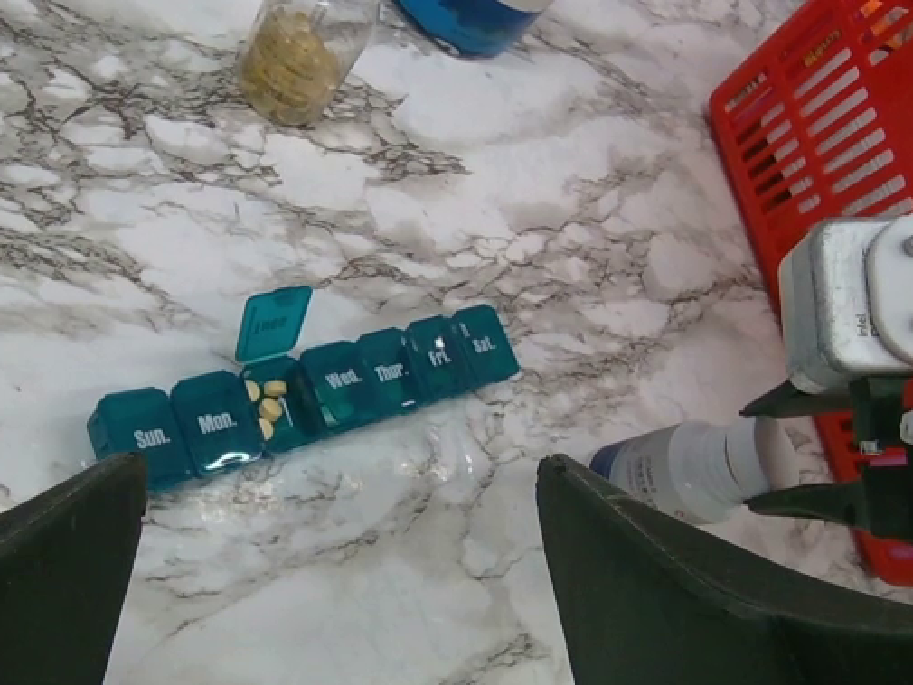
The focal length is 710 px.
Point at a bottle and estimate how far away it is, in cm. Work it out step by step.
Location: (315, 24)
Endpoints: (265, 2), (365, 44)
Apparent span = sqrt((365 - 265)**2 + (44 - 2)**2) = 108 px
Physical span ~ 4.8 cm
Depth = focal length * physical span / apparent span = 710 * 4.8 / 108 = 31.6 cm
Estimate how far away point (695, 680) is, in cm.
7.9
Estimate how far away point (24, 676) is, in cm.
9.8
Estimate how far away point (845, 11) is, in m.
0.446
